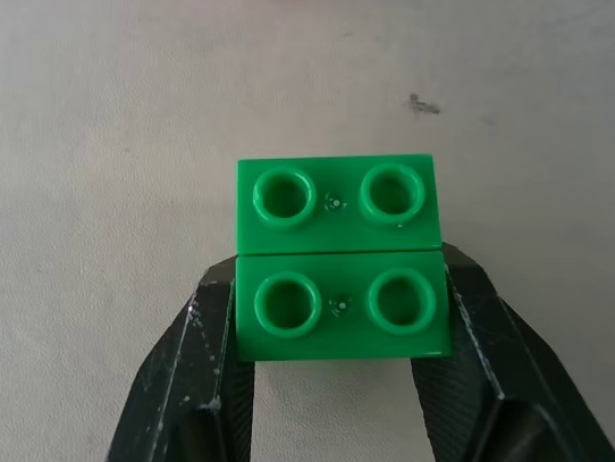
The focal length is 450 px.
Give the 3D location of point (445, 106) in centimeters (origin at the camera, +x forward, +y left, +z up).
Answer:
(12.3, -3.7, 3.4)

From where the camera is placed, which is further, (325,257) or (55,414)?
(55,414)

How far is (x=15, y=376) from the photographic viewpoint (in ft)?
0.324

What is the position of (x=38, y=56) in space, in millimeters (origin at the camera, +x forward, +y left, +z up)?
(122, 76, 49)

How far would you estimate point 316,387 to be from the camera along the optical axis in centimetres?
8.7

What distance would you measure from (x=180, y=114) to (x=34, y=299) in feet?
0.194

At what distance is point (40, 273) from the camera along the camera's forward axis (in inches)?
4.15

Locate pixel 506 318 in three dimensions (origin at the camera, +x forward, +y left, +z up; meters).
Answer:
(0.070, -0.031, -0.013)

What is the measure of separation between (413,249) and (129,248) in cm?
6.9

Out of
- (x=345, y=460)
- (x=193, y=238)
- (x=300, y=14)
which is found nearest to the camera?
(x=345, y=460)

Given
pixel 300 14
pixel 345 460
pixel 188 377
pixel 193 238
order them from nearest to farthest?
pixel 188 377
pixel 345 460
pixel 193 238
pixel 300 14

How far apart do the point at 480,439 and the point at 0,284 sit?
0.108 metres

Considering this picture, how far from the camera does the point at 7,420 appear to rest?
9.6 centimetres

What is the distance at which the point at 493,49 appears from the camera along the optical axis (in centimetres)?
13.0

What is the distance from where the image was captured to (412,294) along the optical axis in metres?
0.073

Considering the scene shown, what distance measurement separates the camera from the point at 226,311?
0.073m

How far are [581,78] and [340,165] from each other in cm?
9.3

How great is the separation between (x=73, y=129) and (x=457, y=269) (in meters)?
0.102

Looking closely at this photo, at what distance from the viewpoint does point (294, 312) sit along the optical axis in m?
0.073

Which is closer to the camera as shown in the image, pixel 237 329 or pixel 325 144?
pixel 237 329

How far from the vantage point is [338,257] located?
0.073 m

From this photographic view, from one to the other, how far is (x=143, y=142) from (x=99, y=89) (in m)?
0.021

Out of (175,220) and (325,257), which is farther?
(175,220)
